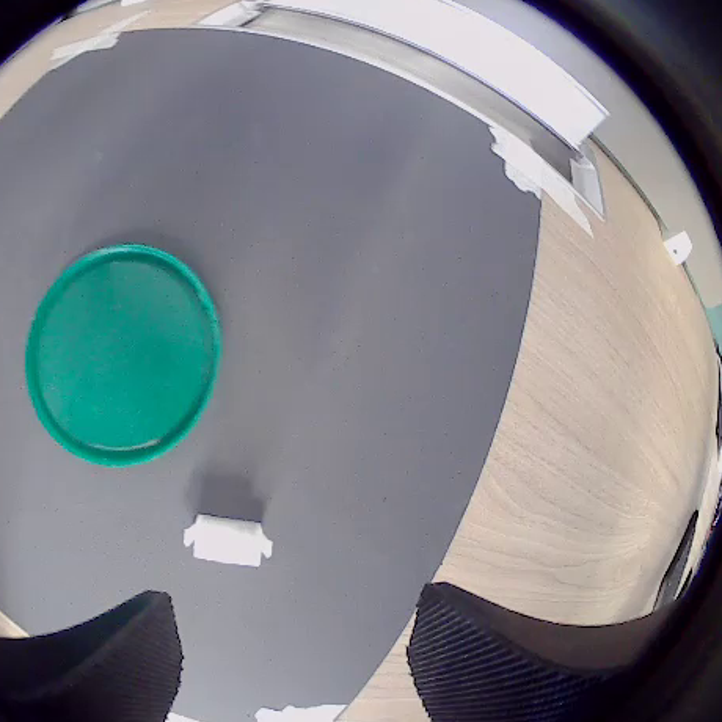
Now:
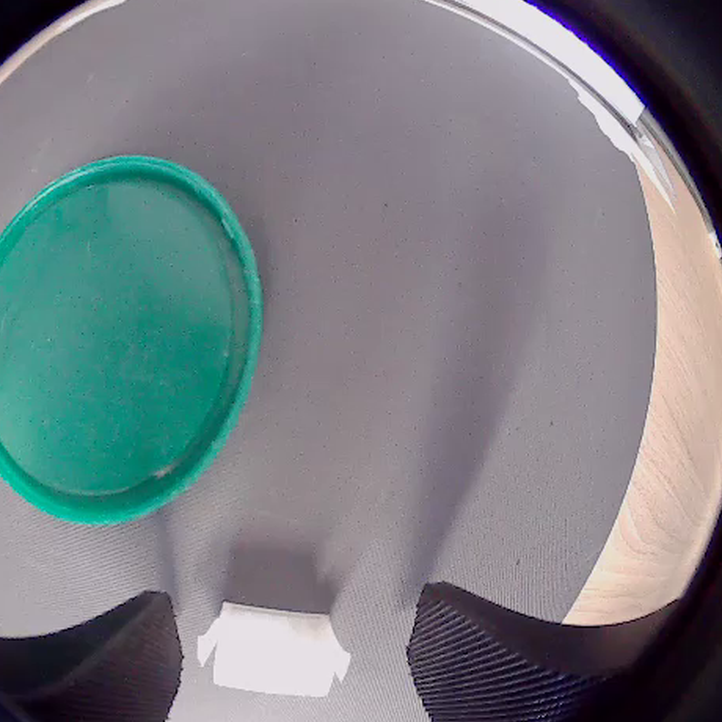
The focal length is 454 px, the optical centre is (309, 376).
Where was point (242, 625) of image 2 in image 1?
[209, 528]
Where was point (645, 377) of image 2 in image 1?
[505, 376]
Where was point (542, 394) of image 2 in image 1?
[394, 388]
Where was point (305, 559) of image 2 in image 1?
[244, 484]
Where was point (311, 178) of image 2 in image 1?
[247, 258]
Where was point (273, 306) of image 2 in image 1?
[224, 339]
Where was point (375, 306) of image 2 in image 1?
[282, 338]
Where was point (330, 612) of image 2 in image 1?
[261, 519]
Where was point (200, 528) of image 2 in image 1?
[184, 466]
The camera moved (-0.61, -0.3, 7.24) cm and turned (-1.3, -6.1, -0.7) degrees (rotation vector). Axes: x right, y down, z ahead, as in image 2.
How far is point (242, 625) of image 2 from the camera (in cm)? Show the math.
Match in image 1: (209, 528)
Lens distortion: too large to triangulate
Depth by eye: about 7.4 cm
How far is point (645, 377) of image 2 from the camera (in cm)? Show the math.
Match in image 1: (505, 376)
Lens distortion: too large to triangulate
Depth by eye: about 9.8 cm
